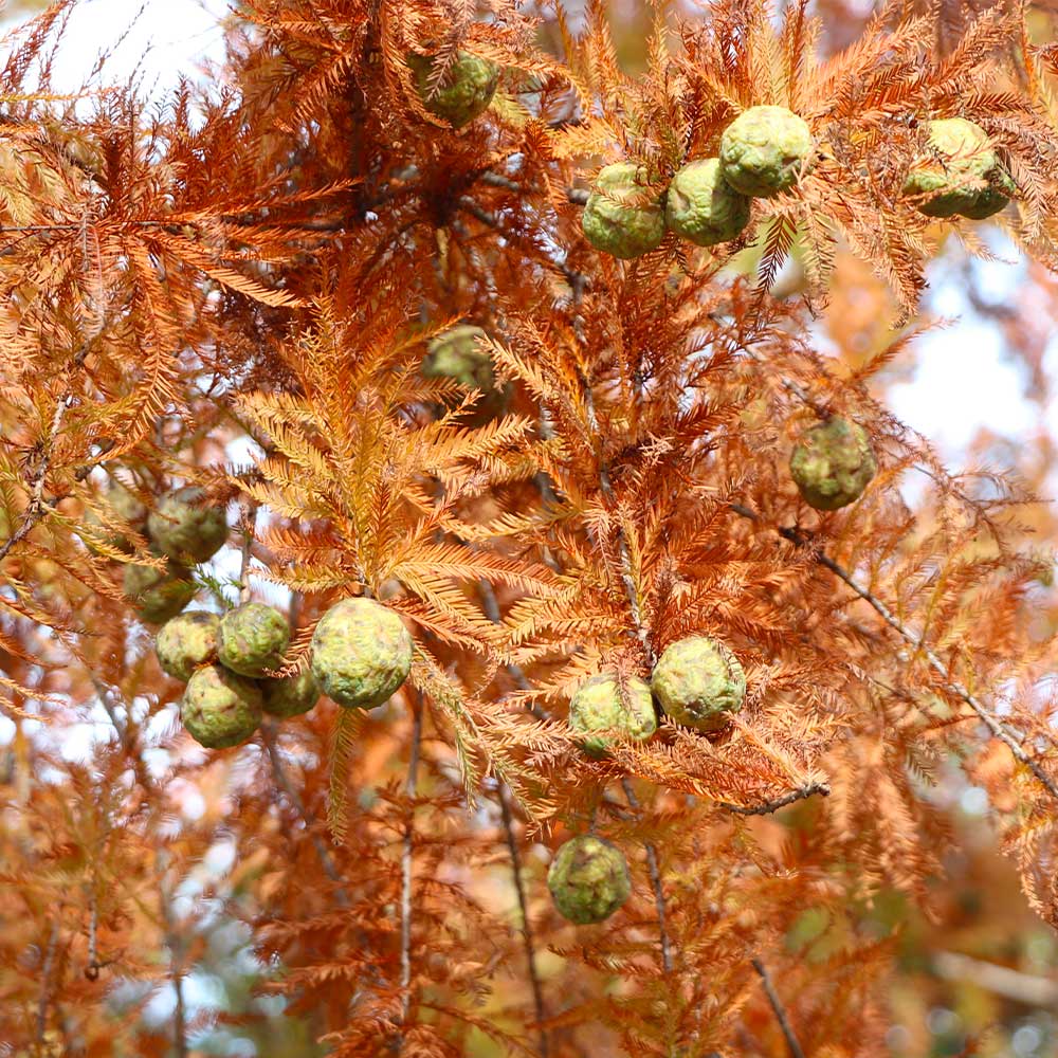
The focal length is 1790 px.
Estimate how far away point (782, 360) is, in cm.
56.4
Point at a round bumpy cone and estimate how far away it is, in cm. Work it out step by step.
Pixel: (959, 172)
Edges: (927, 123), (989, 216)
Apparent size = sqrt((989 - 927)^2 + (216 - 123)^2) = 112 px
Real size ≈ 2.9 cm
Distance from the camera = focal length * real size / apparent size = 1790 * 2.9 / 112 = 46.3 cm
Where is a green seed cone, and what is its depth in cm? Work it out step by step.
Pixel: (361, 653)
Edges: (360, 708), (361, 599)
Apparent size = sqrt((361 - 360)^2 + (708 - 599)^2) = 109 px
Real size ≈ 2.6 cm
Distance from the camera = focal length * real size / apparent size = 1790 * 2.6 / 109 = 42.7 cm
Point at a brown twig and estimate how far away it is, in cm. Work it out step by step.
Pixel: (406, 872)
Edges: (403, 1024), (419, 700)
Apparent size = sqrt((419 - 403)^2 + (1024 - 700)^2) = 324 px
Real size ≈ 10.6 cm
Distance from the camera = focal length * real size / apparent size = 1790 * 10.6 / 324 = 58.6 cm
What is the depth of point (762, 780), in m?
0.415
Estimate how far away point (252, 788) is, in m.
0.694
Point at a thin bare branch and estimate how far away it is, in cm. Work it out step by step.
Pixel: (653, 882)
Edges: (627, 779), (672, 969)
Apparent size = sqrt((672 - 627)^2 + (969 - 779)^2) = 195 px
Real size ≈ 5.7 cm
Distance from the camera = focal length * real size / apparent size = 1790 * 5.7 / 195 = 52.3 cm
